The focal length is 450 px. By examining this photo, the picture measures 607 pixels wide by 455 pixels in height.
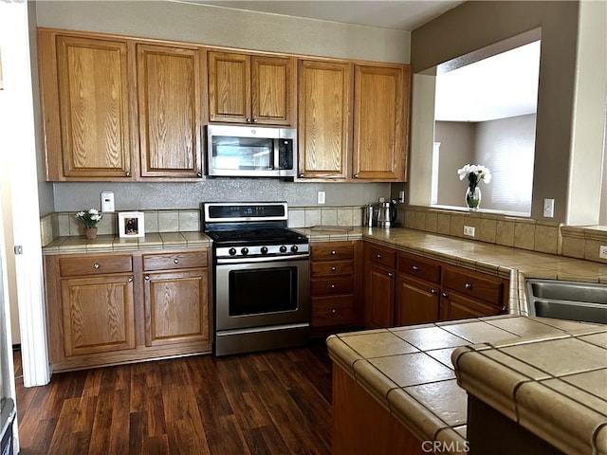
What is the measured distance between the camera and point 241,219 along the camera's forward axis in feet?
12.4

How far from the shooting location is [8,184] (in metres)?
3.23

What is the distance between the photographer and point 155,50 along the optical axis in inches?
128

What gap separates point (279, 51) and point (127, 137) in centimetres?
137

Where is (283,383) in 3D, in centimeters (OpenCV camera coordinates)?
(-13, 100, 288)

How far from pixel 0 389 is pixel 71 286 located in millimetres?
1103

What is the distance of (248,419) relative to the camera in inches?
96.3

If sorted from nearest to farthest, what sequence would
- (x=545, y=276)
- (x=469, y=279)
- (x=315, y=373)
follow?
(x=545, y=276) → (x=469, y=279) → (x=315, y=373)

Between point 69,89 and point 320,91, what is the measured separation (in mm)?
1861

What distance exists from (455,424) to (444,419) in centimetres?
2

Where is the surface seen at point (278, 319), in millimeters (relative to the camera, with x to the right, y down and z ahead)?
(-191, 704, 3404)

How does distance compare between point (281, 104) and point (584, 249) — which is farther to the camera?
point (281, 104)

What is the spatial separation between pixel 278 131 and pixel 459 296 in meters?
1.86

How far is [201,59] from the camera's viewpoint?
334 cm

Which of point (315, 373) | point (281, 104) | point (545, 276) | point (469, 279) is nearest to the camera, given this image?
point (545, 276)

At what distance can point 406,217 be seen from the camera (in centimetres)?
412

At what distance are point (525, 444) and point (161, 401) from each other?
2.58 meters

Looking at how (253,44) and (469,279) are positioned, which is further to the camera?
(253,44)

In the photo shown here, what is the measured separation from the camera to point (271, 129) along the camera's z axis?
354 cm

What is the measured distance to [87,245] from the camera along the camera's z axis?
2984 mm

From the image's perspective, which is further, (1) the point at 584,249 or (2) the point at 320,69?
(2) the point at 320,69

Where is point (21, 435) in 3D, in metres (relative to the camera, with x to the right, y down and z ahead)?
(-1.44, 1.06, 2.28)

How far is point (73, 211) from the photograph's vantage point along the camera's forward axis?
3.42m
